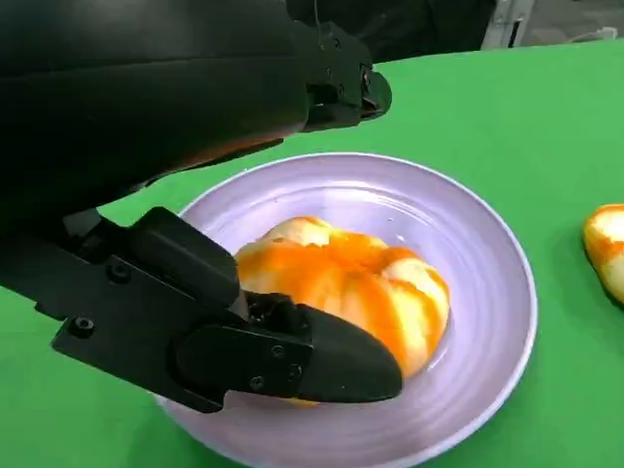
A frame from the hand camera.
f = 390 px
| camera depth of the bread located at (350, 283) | 6.3 inches |
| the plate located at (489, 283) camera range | 7.9 inches |
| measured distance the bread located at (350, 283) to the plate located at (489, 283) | 3.4 inches |
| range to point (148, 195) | 11.6 inches |
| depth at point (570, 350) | 7.4 inches |
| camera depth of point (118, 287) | 3.2 inches |
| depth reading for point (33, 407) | 7.3 inches |
